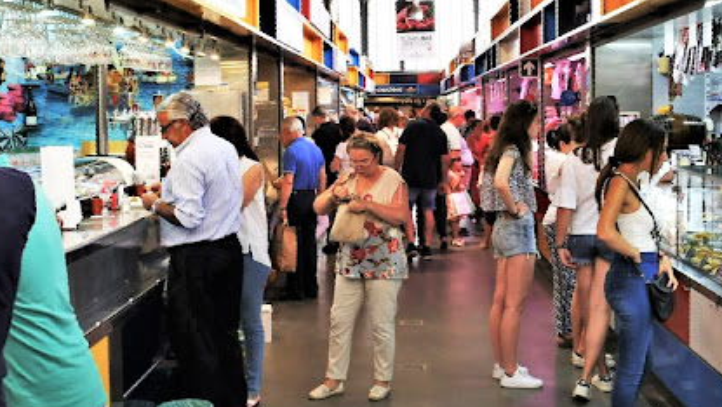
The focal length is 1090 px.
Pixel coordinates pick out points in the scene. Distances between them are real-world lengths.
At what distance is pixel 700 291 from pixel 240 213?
232cm

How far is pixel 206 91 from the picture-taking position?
9462mm

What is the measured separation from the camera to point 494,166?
6364 mm

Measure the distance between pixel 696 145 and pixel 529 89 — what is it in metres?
5.17

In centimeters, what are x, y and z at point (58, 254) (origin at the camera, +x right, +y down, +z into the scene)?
(-74, 13, 271)

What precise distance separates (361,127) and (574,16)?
4287 mm

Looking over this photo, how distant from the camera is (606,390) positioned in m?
6.16

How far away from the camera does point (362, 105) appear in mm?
31867

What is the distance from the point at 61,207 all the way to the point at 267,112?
271 inches

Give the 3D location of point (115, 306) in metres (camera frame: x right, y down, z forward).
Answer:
(-1.02, 0.43, 4.64)

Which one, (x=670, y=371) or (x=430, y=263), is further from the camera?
(x=430, y=263)

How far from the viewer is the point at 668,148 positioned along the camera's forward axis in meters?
7.37

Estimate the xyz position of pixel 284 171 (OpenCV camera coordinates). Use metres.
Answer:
(-0.61, -0.26, 8.82)

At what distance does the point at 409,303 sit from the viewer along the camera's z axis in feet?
30.3

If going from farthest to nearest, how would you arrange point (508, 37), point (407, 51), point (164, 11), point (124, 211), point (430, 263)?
point (407, 51) > point (508, 37) > point (430, 263) > point (164, 11) > point (124, 211)

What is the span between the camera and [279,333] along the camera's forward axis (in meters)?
8.02

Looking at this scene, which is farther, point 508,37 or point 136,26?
point 508,37

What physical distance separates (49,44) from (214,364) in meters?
1.87

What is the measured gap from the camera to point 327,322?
8351mm

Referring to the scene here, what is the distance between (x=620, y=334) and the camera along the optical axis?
4.75m

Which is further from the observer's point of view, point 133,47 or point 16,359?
point 133,47

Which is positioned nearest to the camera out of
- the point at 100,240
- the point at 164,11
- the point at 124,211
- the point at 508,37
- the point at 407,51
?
the point at 100,240

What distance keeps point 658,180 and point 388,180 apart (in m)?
1.55
